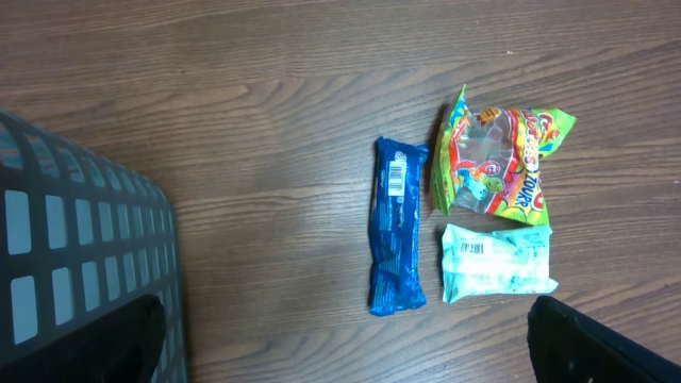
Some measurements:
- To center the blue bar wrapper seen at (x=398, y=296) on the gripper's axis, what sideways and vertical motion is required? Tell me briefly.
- You'd move 5.8cm to the right and 18.0cm down.
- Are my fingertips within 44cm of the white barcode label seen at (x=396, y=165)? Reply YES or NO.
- YES
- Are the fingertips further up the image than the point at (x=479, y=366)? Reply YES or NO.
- YES.
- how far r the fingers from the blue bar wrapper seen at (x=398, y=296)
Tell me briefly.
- The gap is 27.6cm.
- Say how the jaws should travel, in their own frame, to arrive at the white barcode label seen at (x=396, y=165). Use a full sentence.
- It's 5.7cm to the right, 6.2cm down and 26.8cm forward in the gripper's frame.
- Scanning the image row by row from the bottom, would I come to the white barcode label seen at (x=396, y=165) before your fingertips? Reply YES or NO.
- NO.
